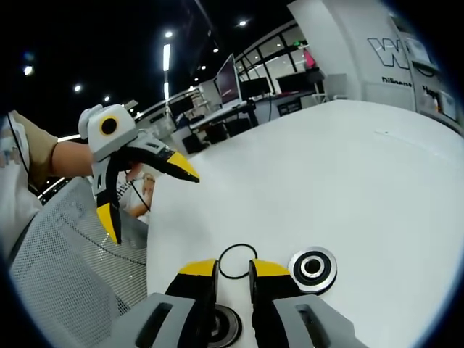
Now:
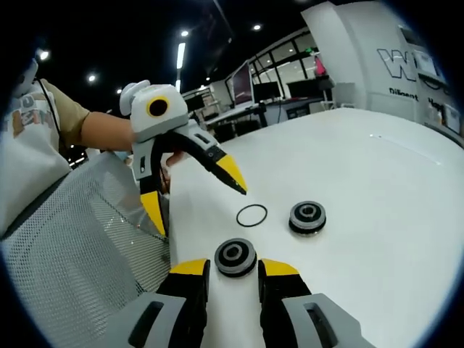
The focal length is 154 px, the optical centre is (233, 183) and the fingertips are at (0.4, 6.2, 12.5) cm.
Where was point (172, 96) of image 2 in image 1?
[120, 114]
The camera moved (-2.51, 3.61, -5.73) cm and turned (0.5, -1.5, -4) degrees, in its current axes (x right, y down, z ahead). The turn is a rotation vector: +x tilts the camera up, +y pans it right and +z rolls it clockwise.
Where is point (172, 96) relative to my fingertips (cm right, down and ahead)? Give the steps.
Match in image 1: (120, 114)
Lens distortion: too large to triangulate
Estimated depth ~ 15.1 cm
Right of the camera ~ -7.3 cm
Down from the camera ~ -10.3 cm
Offset = (right, down, depth) - fingertips = (-7.3, -10.3, 15.1) - (0.4, 6.2, 12.5) = (-7.7, -16.5, 2.6) cm
If I closed now, would that point be between the fingertips? no
